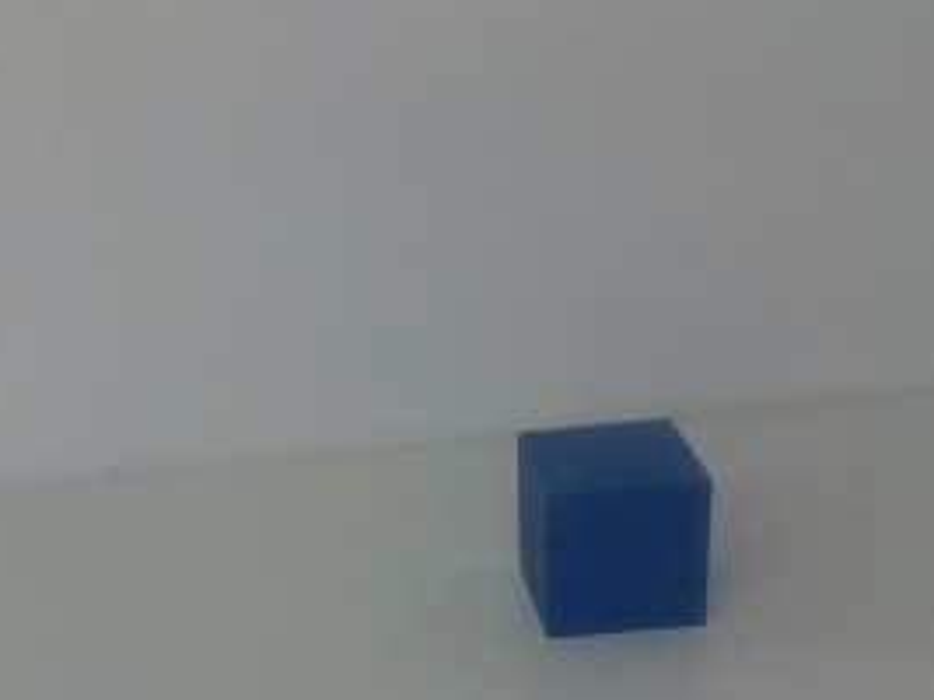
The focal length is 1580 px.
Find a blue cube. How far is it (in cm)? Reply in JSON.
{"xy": [613, 481], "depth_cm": 47.8}
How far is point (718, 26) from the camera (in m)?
0.571
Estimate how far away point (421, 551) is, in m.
0.561
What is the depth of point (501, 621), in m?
0.510
